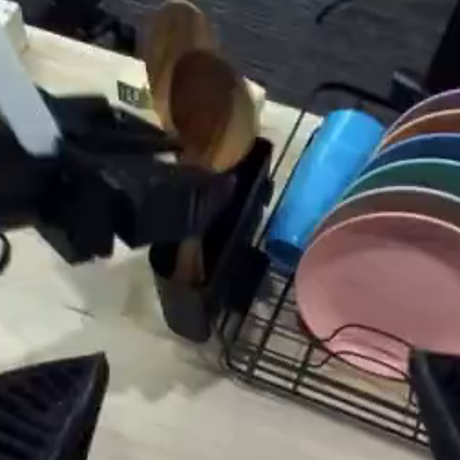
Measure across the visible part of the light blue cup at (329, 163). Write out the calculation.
True size ≈ 16.0 cm
Endpoints: (270, 256), (363, 113)
Size in pixels = √((363 - 270)² + (256 - 113)²) = 171 px
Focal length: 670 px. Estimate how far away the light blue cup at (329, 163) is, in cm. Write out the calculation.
Distance = focal length × true size / size in pixels = 670 × 16.0 / 171 = 62.7 cm
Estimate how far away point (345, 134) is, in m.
0.612
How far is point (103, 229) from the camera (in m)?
0.348
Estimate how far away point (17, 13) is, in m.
0.708
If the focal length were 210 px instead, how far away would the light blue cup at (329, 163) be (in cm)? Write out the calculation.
Distance = focal length × true size / size in pixels = 210 × 16.0 / 171 = 19.6 cm
